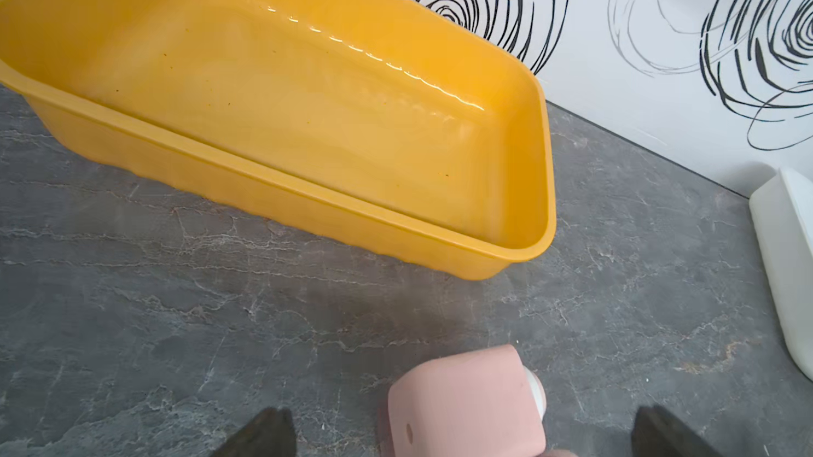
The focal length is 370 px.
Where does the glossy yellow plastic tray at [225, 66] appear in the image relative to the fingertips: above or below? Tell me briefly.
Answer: In the image, the glossy yellow plastic tray at [225, 66] is above the fingertips.
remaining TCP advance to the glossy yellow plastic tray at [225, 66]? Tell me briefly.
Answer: About 10.6 in.
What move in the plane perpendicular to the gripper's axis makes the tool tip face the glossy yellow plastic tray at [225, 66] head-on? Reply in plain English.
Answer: 7.9 in to the left and 2.1 in up to line up with the glossy yellow plastic tray at [225, 66].
